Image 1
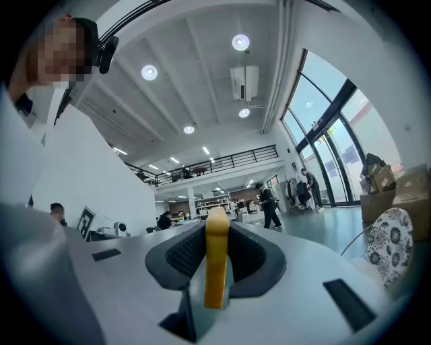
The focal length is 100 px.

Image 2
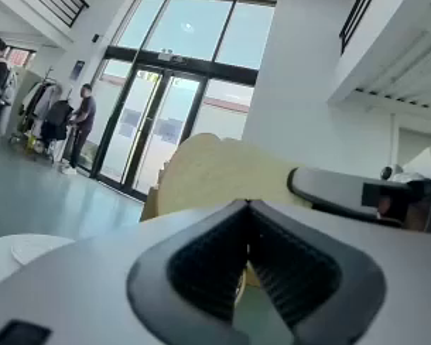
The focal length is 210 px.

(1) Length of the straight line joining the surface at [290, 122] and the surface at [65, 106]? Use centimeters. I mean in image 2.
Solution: 389 centimetres.
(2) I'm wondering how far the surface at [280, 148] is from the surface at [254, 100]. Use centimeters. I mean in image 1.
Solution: 283 centimetres.
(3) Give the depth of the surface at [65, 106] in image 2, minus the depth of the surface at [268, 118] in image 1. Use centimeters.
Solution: -120 centimetres.
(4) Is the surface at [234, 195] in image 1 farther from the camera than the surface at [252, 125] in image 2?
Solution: Yes.
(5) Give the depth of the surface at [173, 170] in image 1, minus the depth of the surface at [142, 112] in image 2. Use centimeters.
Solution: 208 centimetres.
